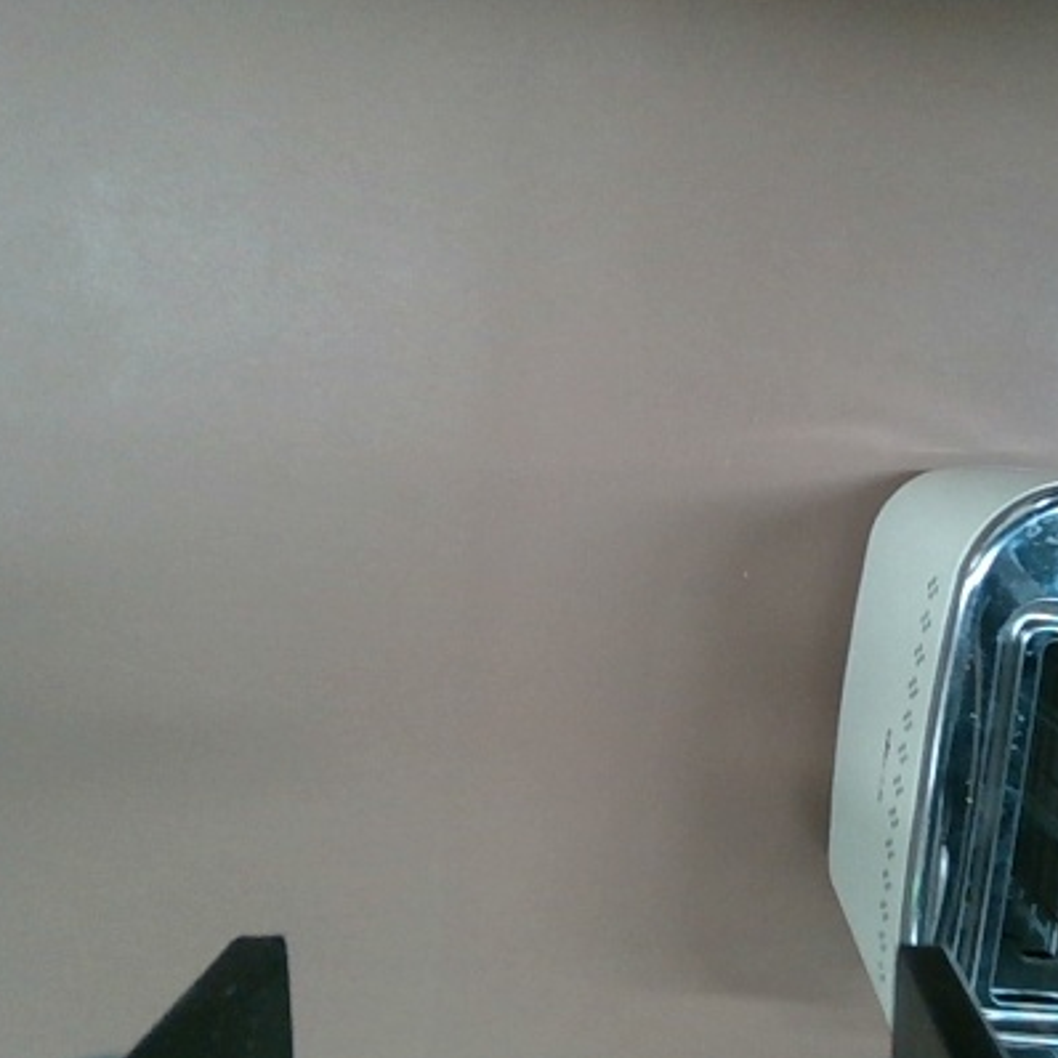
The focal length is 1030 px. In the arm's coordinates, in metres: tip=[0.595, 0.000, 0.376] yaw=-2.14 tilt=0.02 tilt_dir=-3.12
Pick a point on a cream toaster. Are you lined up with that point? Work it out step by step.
Cream toaster: at (902, 745)
Going straight down, the gripper lands at: (635, 613)
Gap right in the image ≈ 0.106 m
Gap up in the image ≈ -0.034 m
Image right, in the arm's axes = (cos(yaw), sin(yaw)) = (cos(-2.14), sin(-2.14)) = (-0.539, -0.842)
Image up, in the arm's axes = (-sin(yaw), cos(yaw)) = (0.842, -0.539)
Move = gap right × image right + gap up × image up = 0.106 × (-0.539, -0.842) + (-0.034) × (0.842, -0.539) = (-0.086, -0.071) m
Goal = tip + move = (0.595, 0.000) + (-0.086, -0.071) = (0.509, -0.071) m
Distance to move = √((-0.086)² + (-0.071)²) = 0.112 m
Lined up (within 0.02 m)? 0.112 ≥ 0.02, so no
